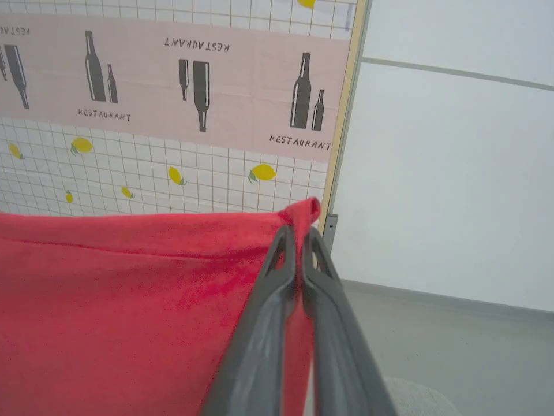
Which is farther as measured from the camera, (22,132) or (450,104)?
(22,132)

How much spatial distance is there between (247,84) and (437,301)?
1.09 m

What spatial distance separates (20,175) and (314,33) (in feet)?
3.59

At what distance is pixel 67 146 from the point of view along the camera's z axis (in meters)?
0.93

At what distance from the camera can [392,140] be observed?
2.930 feet

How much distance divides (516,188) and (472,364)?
2.002ft

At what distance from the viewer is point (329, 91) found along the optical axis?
0.73 meters

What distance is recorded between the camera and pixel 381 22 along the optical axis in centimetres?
75.9

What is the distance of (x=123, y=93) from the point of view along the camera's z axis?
2.695 feet

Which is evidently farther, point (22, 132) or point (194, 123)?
point (22, 132)

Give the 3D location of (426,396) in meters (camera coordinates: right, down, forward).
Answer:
(0.270, 0.340, 0.498)

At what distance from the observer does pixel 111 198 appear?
0.99 m

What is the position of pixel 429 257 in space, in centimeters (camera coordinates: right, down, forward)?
(57.6, 18.6, 104.8)

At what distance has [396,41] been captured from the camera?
2.525 feet

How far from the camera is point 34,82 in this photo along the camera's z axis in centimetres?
85.1

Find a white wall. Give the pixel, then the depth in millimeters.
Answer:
(496, 201), 917 millimeters

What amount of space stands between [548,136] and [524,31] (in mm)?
316

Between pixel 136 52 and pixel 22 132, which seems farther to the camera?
pixel 22 132
